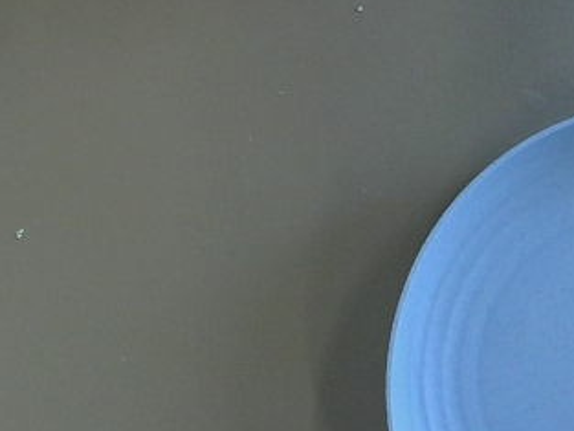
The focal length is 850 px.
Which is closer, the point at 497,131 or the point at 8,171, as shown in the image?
the point at 8,171

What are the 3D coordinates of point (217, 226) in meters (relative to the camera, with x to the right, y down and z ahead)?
(-0.029, 0.005, 0.359)

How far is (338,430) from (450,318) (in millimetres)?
66

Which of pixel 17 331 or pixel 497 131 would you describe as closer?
pixel 17 331

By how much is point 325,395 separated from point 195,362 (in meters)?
0.056

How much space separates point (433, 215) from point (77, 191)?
0.151 metres

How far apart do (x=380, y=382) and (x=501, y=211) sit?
87 millimetres

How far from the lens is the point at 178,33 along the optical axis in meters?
0.356

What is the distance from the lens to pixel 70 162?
35.1 centimetres

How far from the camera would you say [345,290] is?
0.366m

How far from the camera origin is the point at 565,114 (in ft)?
1.242

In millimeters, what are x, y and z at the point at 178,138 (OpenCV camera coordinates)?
(-46, -32, 357)

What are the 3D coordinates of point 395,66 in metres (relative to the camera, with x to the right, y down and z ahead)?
(0.046, -0.064, 0.368)

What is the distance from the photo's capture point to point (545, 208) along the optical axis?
370 millimetres

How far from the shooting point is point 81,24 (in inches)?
13.83

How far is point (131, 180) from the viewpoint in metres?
0.354

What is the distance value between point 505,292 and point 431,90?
0.090 metres

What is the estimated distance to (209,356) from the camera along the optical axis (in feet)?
1.179

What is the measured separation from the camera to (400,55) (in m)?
0.369

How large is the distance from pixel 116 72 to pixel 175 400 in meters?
0.140
